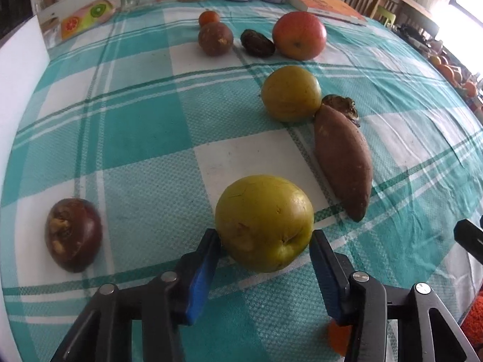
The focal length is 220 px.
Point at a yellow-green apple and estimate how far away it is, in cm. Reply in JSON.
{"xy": [265, 222], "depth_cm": 9.0}
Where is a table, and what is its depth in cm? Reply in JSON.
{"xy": [153, 128], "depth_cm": 15.8}
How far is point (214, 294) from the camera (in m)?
0.111
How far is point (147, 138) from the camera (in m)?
0.153
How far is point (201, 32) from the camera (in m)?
0.200
